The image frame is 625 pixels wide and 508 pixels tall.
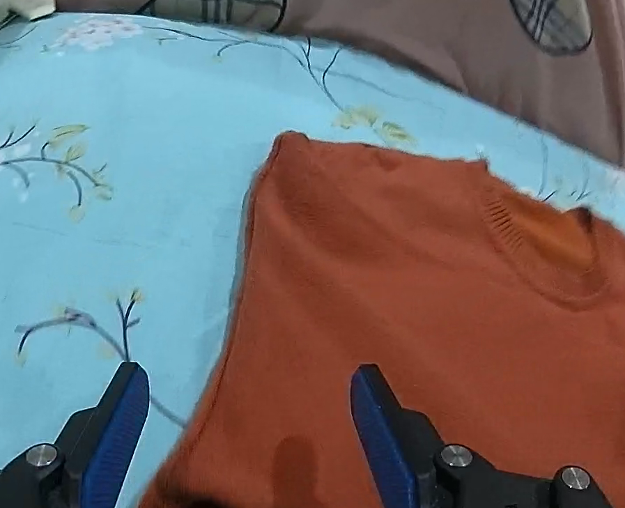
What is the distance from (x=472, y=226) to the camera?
0.912 feet

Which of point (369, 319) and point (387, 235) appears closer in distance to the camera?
point (369, 319)

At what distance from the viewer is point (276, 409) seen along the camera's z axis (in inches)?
5.97

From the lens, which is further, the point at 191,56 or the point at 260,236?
the point at 191,56

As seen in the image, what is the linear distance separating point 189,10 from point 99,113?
0.184m

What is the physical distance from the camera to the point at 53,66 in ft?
0.861

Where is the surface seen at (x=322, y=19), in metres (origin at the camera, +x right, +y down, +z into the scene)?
(0.016, -0.219, 0.362)

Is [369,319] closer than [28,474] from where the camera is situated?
No

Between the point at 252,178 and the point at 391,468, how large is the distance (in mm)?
195

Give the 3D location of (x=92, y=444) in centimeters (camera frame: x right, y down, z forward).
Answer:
(-4.4, 4.0, 7.4)

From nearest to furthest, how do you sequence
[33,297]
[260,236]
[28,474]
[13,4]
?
[28,474] < [33,297] < [260,236] < [13,4]

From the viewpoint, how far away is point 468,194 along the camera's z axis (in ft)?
0.959

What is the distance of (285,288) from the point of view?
0.632ft

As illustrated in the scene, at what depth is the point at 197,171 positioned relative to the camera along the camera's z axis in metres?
0.238

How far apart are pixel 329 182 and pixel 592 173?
0.367 meters

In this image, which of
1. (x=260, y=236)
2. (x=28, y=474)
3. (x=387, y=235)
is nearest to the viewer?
(x=28, y=474)

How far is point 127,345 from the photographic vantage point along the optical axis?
164mm

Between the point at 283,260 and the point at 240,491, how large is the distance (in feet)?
0.353

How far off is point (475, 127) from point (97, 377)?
1.201ft

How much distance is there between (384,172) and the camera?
283 mm

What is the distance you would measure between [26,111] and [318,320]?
231 mm

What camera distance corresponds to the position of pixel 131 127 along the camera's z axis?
24.4 centimetres

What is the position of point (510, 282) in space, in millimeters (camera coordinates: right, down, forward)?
(129, 18, 259)
